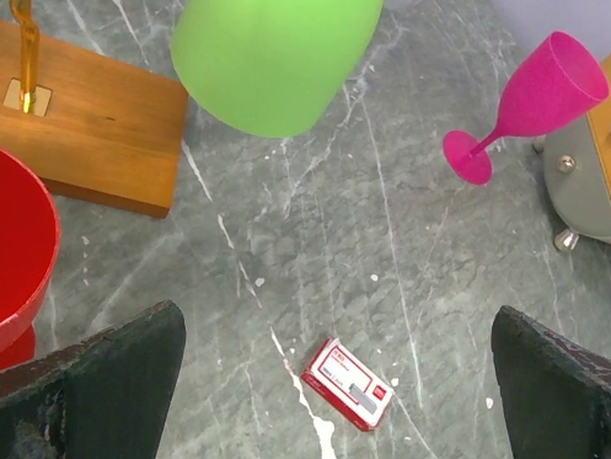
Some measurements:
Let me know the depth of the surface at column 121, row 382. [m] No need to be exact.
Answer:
0.11
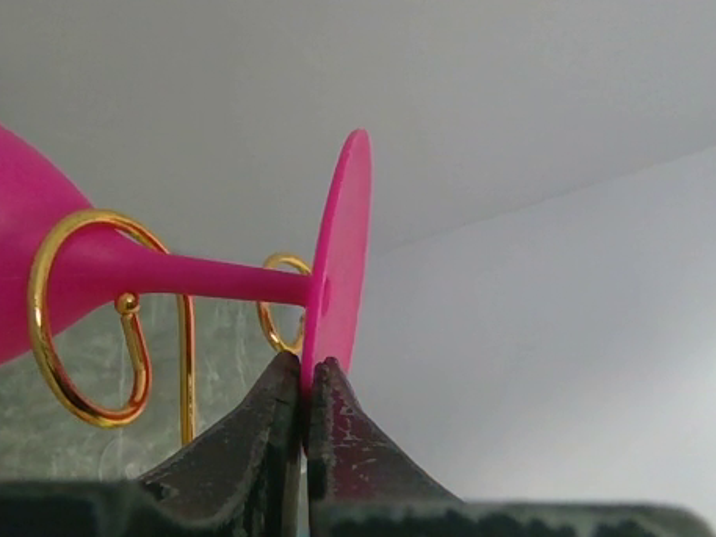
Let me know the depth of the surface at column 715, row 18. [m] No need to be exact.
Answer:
0.54
